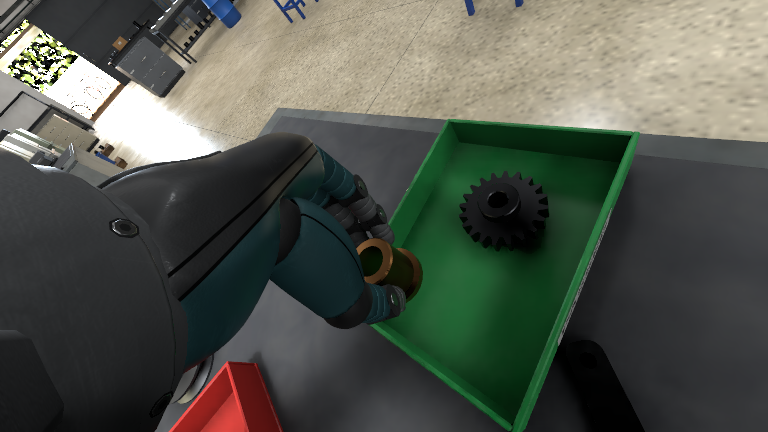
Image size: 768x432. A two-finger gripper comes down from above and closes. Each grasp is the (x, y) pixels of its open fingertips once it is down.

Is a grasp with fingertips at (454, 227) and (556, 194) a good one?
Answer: Yes

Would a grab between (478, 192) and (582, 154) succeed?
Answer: No

